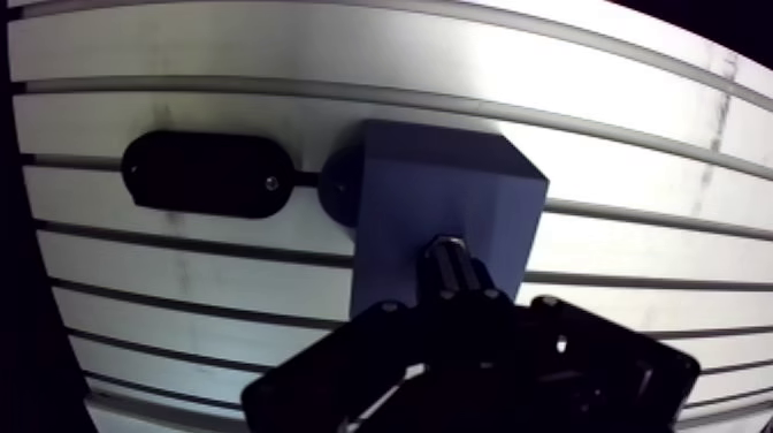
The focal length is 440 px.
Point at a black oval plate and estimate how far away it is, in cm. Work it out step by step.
Pixel: (207, 173)
Edges: (204, 212), (210, 133)
Span in the image = sqrt((210 - 204)^2 + (212 - 133)^2) = 79 px
Real span: about 4.3 cm
Distance from the camera = focal length * real span / span in the image = 440 * 4.3 / 79 = 23.9 cm
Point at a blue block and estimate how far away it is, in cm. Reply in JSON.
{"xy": [459, 173], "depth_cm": 16.5}
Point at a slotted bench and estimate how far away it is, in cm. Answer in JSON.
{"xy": [644, 150], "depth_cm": 22.8}
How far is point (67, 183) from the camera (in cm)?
24.1
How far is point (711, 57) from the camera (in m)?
0.199
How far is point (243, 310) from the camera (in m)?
0.288
